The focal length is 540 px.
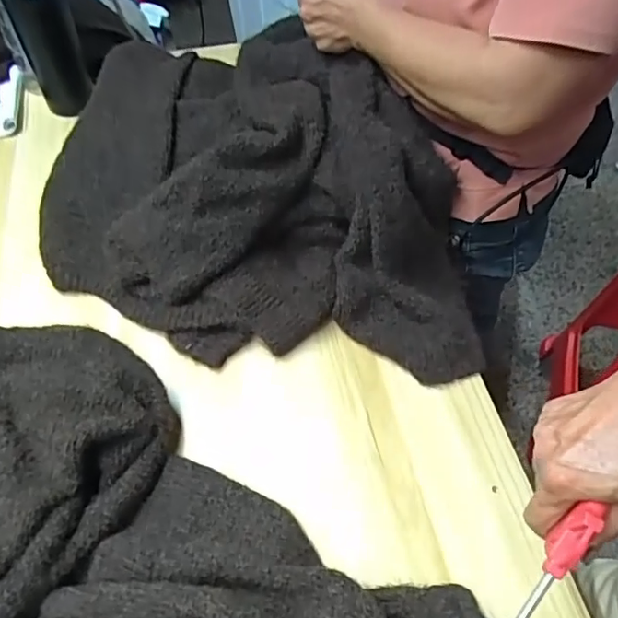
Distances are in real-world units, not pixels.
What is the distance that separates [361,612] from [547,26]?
506 millimetres

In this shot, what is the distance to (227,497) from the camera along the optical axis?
510 mm

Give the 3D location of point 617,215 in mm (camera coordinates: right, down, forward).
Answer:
(989, -295, 1770)

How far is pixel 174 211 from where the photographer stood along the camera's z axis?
628mm

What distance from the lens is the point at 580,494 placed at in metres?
0.33

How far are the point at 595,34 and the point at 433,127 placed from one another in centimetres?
20.5

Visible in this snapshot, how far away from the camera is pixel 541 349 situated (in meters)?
1.48

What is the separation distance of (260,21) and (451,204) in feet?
3.01

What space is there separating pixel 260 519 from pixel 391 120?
1.476ft

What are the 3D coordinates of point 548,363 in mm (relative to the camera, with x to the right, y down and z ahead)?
(623, 143, 1409)

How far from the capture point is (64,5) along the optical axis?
31.72 inches

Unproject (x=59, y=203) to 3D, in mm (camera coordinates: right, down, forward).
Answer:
(-322, -135, 715)

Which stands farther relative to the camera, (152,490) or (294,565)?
(152,490)

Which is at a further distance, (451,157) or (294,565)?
(451,157)

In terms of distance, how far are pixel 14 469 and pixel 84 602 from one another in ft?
0.44

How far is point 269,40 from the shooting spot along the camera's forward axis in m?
0.70

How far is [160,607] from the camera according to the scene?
0.41 metres

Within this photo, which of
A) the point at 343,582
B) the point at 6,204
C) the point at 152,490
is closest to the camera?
the point at 343,582

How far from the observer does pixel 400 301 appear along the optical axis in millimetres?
622

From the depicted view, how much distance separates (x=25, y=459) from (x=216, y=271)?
0.899 ft

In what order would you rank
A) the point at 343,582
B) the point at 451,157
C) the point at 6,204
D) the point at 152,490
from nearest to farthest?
the point at 343,582
the point at 152,490
the point at 451,157
the point at 6,204

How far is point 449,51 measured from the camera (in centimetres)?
54.5

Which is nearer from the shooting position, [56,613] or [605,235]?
[56,613]
